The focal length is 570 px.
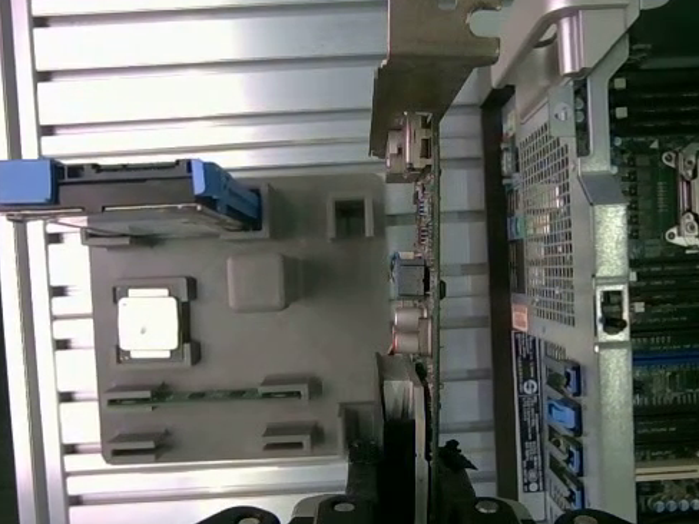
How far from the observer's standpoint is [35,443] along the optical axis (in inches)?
17.02

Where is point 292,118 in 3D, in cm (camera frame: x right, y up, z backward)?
(-4.2, 10.7, -42.9)

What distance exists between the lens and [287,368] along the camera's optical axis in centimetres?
42.0

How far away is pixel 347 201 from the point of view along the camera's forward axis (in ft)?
1.256

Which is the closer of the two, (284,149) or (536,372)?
(536,372)

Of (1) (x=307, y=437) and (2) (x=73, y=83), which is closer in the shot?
(1) (x=307, y=437)

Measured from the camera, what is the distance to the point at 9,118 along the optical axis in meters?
0.438

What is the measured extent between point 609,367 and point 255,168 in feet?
0.942

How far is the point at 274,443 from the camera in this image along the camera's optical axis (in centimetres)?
39.8

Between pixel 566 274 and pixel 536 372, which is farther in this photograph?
pixel 536 372

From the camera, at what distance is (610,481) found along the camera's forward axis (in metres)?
0.249

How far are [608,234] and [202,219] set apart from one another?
0.210m

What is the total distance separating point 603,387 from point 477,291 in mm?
177

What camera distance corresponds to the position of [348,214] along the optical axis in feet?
1.314

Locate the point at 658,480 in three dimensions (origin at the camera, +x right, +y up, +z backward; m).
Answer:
(0.226, -0.160, -0.390)

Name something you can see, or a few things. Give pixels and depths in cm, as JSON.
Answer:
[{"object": "tray", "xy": [281, 340], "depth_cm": 42.1}]

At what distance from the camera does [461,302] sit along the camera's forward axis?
0.422 meters

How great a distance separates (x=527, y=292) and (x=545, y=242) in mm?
48
